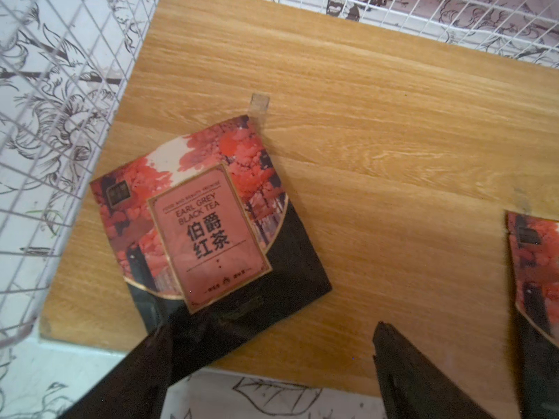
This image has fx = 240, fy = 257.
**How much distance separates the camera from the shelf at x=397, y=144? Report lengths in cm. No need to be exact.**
In camera coordinates, the shelf at x=397, y=144 has a depth of 13 cm.

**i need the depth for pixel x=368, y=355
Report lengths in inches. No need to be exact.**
The estimated depth of pixel x=368, y=355 from the camera is 4 in.

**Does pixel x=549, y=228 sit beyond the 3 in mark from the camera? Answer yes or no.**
yes

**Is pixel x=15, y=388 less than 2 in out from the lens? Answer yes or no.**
no

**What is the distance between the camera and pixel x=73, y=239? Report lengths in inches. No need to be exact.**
From the viewpoint of this photo, pixel x=73, y=239 is 4 in away.

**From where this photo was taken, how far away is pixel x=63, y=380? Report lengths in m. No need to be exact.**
Along the camera's viewing axis, pixel x=63, y=380 is 0.10 m out.

